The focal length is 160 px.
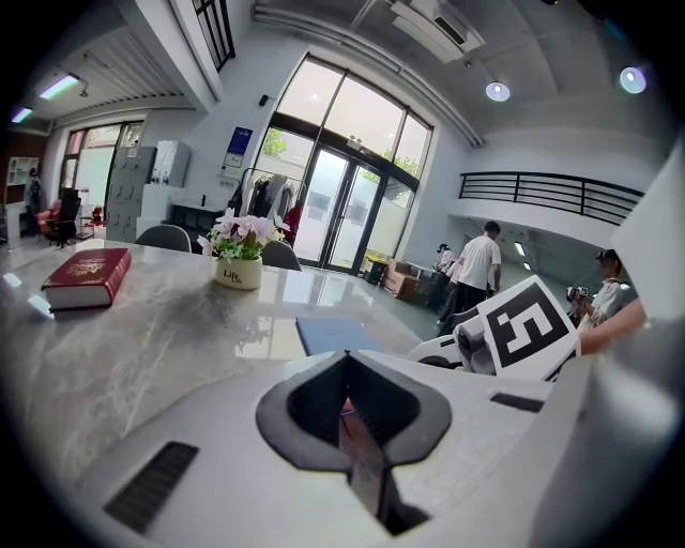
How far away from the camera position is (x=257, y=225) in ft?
1.103

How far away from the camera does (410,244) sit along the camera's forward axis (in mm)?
3613

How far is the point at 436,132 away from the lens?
3103mm

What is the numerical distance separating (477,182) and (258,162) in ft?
16.912

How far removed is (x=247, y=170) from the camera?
217.0 centimetres

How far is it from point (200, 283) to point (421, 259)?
4197 millimetres

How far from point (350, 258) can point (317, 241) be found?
85.6 centimetres

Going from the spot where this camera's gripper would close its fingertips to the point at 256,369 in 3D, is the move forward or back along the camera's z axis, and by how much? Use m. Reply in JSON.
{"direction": "forward", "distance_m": 0.080}

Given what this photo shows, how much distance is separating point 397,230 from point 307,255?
7.358 feet

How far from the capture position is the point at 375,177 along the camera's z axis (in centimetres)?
326.5

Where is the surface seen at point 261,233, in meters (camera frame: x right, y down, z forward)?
(-0.190, -0.089, 0.347)

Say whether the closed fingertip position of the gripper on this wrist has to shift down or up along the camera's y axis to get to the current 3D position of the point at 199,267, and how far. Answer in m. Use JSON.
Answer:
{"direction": "up", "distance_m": 0.069}

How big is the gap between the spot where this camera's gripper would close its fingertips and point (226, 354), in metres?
0.209

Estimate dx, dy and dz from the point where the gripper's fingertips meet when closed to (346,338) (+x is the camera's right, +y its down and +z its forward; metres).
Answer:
(-0.003, 0.081, 0.203)

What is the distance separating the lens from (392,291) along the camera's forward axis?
335.2 centimetres

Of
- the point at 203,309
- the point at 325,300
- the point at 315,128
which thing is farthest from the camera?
the point at 315,128

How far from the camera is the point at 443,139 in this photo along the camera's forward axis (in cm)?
308.8

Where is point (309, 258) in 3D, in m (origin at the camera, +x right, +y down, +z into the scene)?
(-0.705, -0.289, 3.322)

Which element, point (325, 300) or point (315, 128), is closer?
point (325, 300)

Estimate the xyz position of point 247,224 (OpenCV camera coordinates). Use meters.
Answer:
(-0.210, -0.106, 0.317)

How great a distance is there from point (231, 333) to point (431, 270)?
3.998m

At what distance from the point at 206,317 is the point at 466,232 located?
18.768ft

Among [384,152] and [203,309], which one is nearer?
[203,309]

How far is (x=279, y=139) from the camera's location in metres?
2.397

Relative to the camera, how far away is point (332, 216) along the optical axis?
3224mm

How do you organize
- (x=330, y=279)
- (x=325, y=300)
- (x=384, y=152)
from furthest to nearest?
(x=384, y=152)
(x=330, y=279)
(x=325, y=300)
